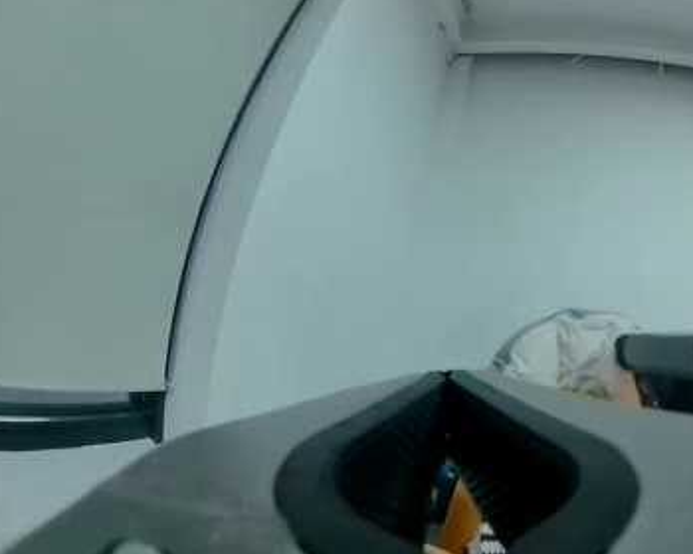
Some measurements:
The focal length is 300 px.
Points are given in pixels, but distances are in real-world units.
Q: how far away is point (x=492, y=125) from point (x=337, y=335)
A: roughly 145cm
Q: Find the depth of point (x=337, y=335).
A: roughly 128cm
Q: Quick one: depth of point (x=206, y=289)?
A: roughly 88cm
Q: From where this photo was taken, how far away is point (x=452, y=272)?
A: roughly 153cm
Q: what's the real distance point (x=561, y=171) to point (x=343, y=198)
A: roughly 119cm
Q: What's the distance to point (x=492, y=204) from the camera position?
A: roughly 145cm
